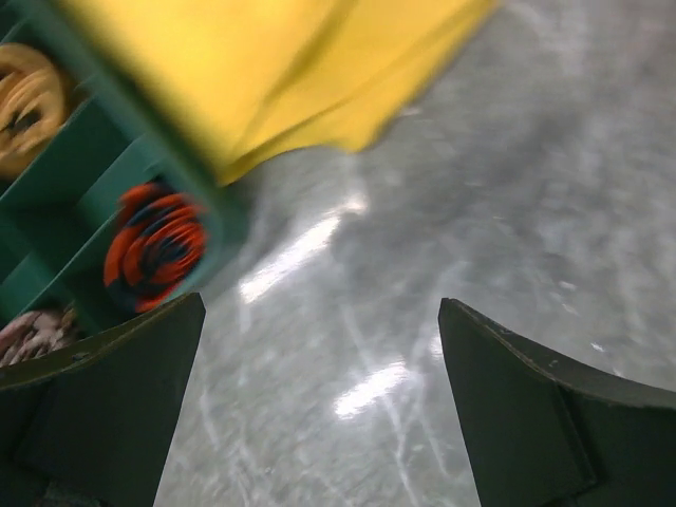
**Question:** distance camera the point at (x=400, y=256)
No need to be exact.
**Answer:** 290 millimetres

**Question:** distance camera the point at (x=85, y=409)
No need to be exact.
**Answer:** 81 millimetres

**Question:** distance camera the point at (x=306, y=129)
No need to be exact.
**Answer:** 269 millimetres

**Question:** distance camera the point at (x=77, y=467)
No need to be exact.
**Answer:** 79 millimetres

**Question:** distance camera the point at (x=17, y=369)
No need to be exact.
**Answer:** 81 millimetres

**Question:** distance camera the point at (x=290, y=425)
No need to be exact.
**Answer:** 320 millimetres

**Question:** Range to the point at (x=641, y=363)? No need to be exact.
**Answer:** 275 millimetres

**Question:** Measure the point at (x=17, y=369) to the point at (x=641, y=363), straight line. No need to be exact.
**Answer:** 335 millimetres

